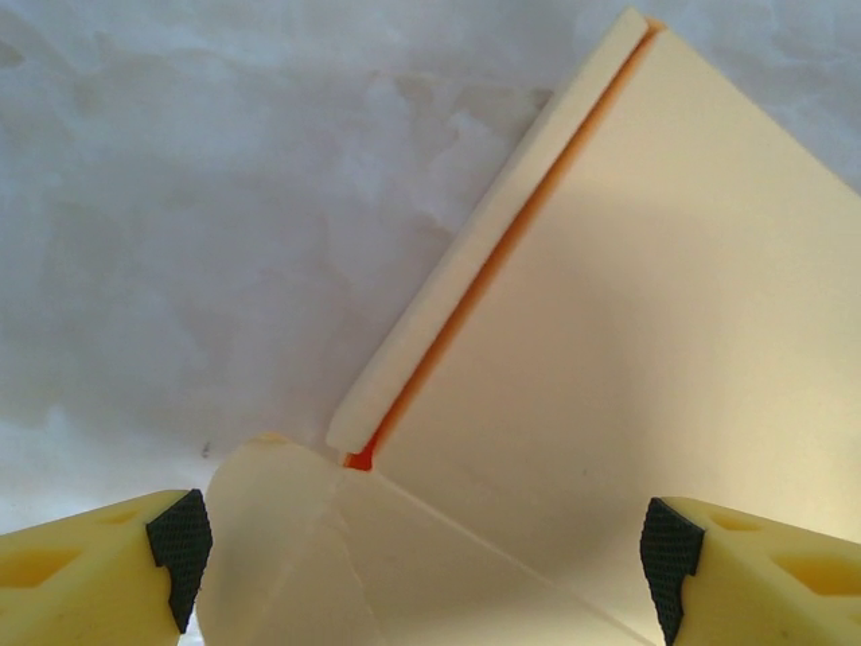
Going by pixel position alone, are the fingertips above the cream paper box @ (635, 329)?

No.

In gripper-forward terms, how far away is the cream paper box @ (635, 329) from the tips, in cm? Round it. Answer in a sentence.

Looking down the gripper's axis, the fingertips are behind the cream paper box by 3 centimetres.

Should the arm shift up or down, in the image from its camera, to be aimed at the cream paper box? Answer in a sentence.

In the camera picture, the vertical way to aim at the cream paper box is up.

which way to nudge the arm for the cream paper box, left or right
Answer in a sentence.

In the photo, the cream paper box is found to the right of the gripper.

